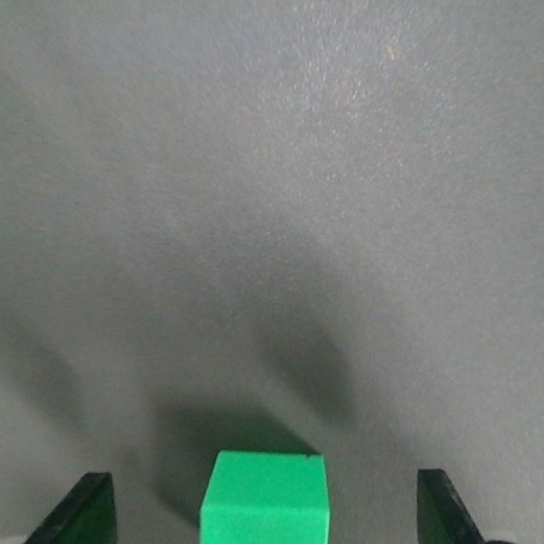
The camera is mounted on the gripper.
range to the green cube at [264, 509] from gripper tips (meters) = 0.02
